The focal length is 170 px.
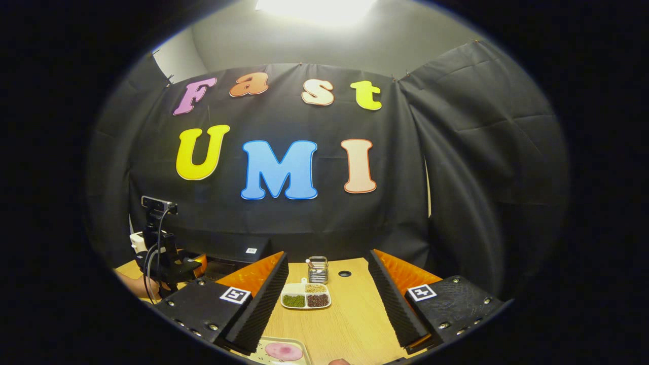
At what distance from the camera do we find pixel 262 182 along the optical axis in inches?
25.84

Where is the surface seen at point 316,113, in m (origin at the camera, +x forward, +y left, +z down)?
(0.717, 0.045, -0.406)

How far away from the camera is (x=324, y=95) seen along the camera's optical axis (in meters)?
0.735

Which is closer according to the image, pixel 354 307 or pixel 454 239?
pixel 354 307

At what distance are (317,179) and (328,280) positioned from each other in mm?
477

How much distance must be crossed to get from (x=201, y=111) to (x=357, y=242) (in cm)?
114.8

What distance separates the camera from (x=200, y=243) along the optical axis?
384 mm

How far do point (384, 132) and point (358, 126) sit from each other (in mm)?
149

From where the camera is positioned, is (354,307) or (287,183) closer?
(354,307)

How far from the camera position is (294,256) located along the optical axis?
2.167 ft

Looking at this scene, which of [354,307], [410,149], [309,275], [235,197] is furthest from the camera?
[410,149]

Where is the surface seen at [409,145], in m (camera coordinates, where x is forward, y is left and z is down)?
(0.780, -0.461, -0.257)

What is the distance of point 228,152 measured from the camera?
632 mm

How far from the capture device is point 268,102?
0.676 meters

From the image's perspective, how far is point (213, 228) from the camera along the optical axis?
1.983 feet

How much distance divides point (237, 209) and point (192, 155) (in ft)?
1.329

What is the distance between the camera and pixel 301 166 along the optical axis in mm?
685
